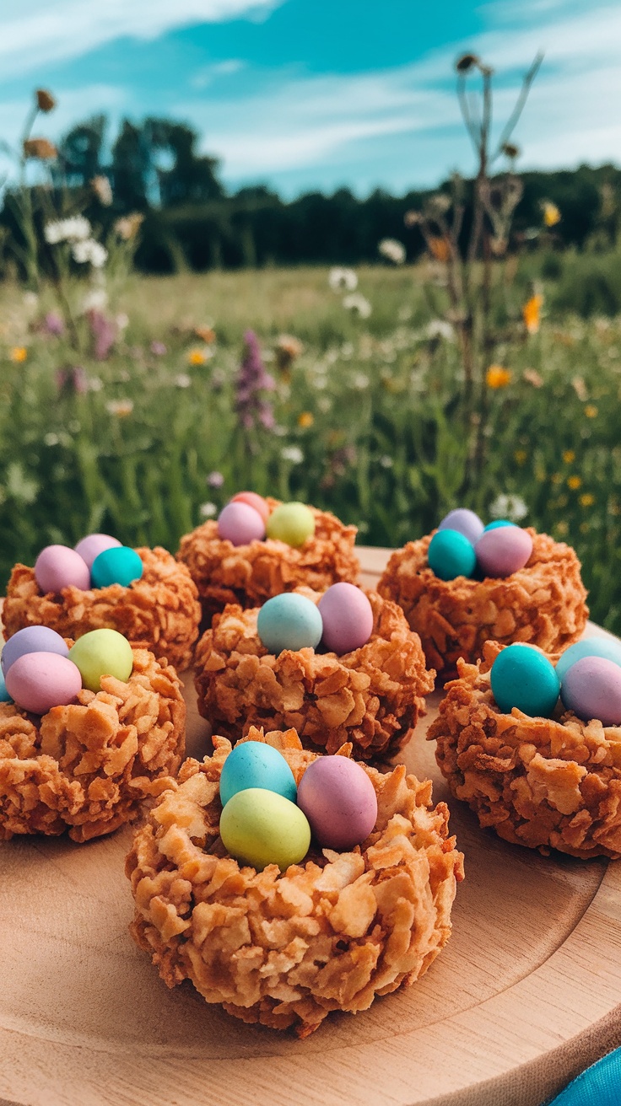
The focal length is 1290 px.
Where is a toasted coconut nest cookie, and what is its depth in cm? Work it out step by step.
Pixel: (298, 906)
Edges: (135, 899), (450, 899)
Apparent size = 450 - 135 = 315 px
Real size ~ 7.0 cm
Distance from the camera = focal length * real size / apparent size = 1290 * 7.0 / 315 = 28.7 cm
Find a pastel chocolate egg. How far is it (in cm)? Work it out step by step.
Pixel: (337, 802)
Edges: (325, 757), (351, 847)
Apparent size = sqrt((351 - 325)**2 + (847 - 757)**2) = 94 px
Real size ~ 2.2 cm
Distance from the camera = focal length * real size / apparent size = 1290 * 2.2 / 94 = 30.2 cm
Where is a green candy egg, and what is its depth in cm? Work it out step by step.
Pixel: (265, 829)
Edges: (223, 811), (308, 850)
Apparent size = sqrt((308 - 223)**2 + (850 - 811)**2) = 94 px
Real size ~ 2.2 cm
Distance from the camera = focal length * real size / apparent size = 1290 * 2.2 / 94 = 30.2 cm
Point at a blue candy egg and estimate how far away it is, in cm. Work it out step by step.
Pixel: (257, 771)
Edges: (223, 768), (293, 775)
Apparent size = sqrt((293 - 223)**2 + (775 - 768)**2) = 70 px
Real size ~ 1.7 cm
Distance from the camera = focal length * real size / apparent size = 1290 * 1.7 / 70 = 31.3 cm
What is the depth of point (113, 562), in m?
0.43
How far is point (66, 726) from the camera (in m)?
0.35
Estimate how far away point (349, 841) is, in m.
0.30
